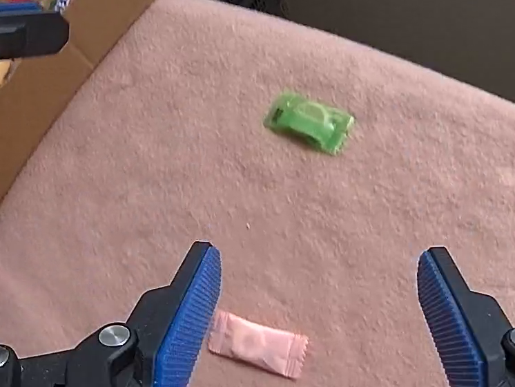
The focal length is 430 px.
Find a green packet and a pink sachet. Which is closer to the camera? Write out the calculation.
Green packet: pixel (311, 121), depth ~ 23.5 cm
Pink sachet: pixel (258, 343), depth ~ 19.0 cm
Compare the depths: 19.0 < 23.5
Answer: pink sachet
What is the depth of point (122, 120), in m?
0.27
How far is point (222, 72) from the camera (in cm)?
26.6
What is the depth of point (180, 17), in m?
0.29
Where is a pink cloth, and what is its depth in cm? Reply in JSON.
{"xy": [451, 137], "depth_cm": 22.2}
